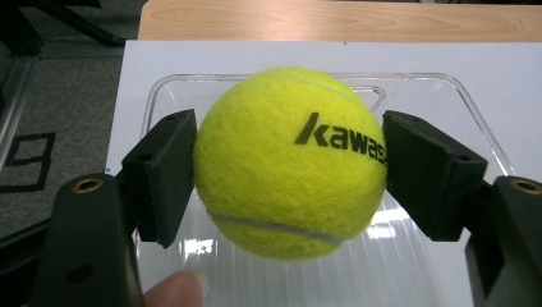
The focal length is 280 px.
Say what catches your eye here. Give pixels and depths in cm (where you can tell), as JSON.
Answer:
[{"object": "clear plastic tray", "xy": [449, 96]}, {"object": "yellow-green tennis ball", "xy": [290, 161], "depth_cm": 6.3}]

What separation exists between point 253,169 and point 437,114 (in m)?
0.141

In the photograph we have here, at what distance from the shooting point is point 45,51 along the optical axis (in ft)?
3.520

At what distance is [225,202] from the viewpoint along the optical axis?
2.74 inches

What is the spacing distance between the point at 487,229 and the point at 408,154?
2.8 cm

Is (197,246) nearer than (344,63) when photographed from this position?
Yes

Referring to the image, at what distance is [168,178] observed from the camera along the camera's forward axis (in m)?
0.075

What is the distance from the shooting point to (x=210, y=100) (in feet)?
0.476

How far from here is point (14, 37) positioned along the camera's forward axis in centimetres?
98.2

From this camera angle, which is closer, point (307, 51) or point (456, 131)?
point (456, 131)

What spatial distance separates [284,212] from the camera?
0.065 meters

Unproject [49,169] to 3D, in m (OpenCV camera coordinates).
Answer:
(-0.692, 0.050, 0.859)

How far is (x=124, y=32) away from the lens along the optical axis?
1.191 m

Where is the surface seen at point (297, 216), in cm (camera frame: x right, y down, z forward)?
(0.6, 1.5, 6.5)

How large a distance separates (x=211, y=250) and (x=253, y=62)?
0.537 ft

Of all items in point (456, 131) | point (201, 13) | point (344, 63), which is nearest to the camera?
point (456, 131)

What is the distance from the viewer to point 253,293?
0.511 ft

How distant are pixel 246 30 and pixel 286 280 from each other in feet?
0.834
